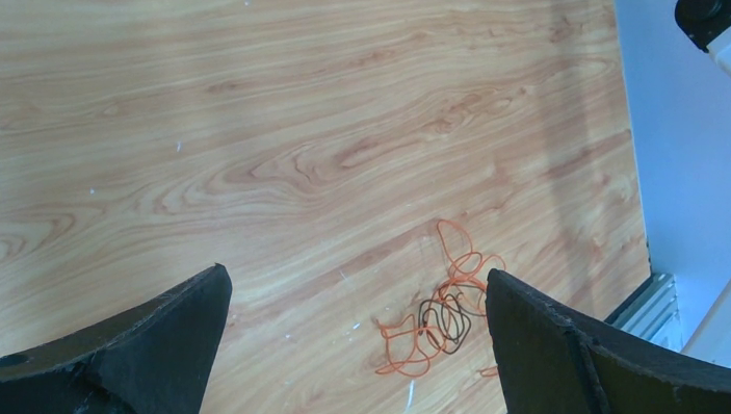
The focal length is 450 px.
Out of point column 176, row 160 and point column 501, row 358, closest to the camera is point column 501, row 358.
Point column 210, row 306 appears at a camera distance of 12.8 centimetres.
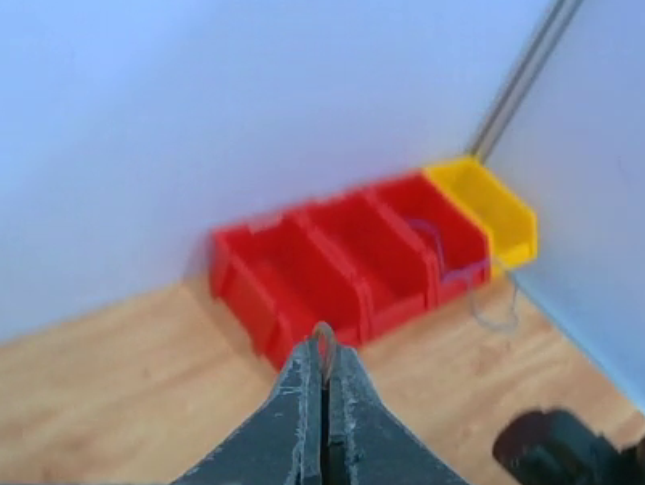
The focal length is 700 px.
Out of point column 197, row 245 and point column 55, row 382, closest to the camera is point column 55, row 382.
Point column 520, row 194 appears at a camera distance of 105.8 centimetres.
